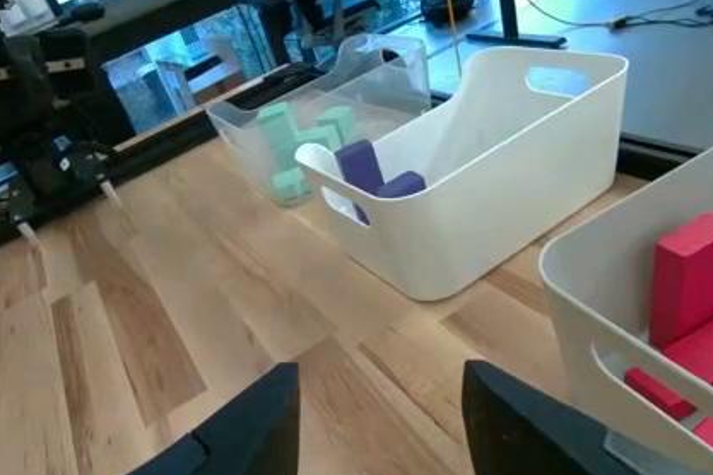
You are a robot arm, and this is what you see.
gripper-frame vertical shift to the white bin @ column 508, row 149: Up 2.0 cm.
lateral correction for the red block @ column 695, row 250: Right.
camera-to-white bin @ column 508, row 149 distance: 31.1 cm.
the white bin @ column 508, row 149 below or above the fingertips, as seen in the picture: Above.
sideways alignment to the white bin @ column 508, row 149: Right 8.6 cm.
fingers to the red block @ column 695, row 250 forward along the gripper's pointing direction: 12.0 cm.
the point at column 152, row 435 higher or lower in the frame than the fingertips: Lower.
